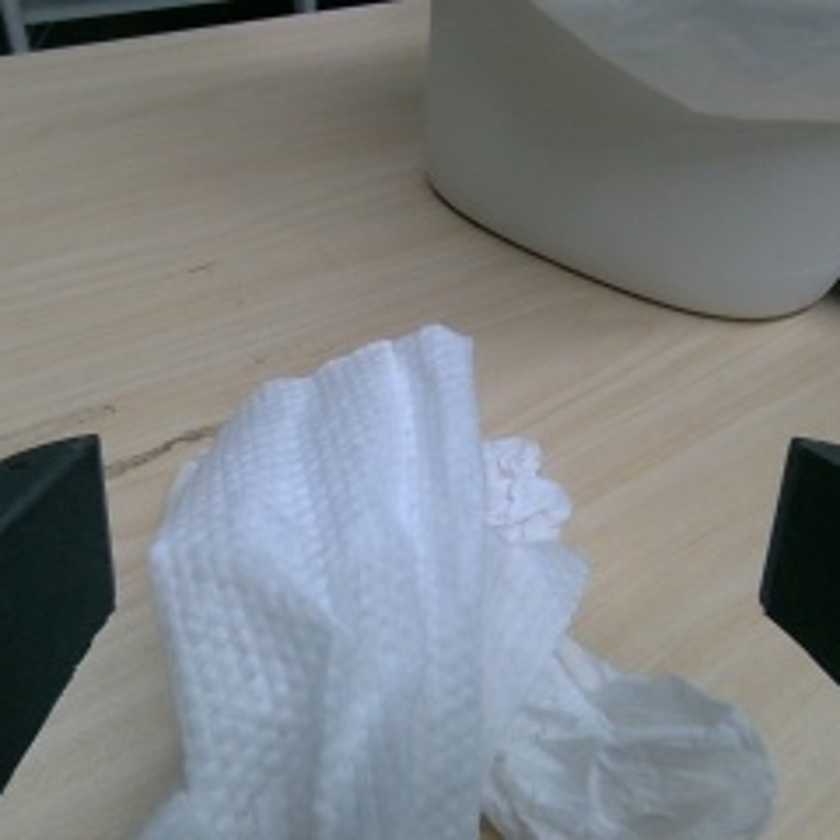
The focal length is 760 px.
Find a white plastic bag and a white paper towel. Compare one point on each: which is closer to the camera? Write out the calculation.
White plastic bag: at (754, 61), depth ≈ 19.4 cm
White paper towel: at (369, 575), depth ≈ 13.4 cm
Compare the depths: 13.4 < 19.4
Answer: white paper towel
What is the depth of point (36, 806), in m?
0.14
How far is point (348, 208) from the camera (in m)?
0.32
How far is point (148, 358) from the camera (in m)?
0.24
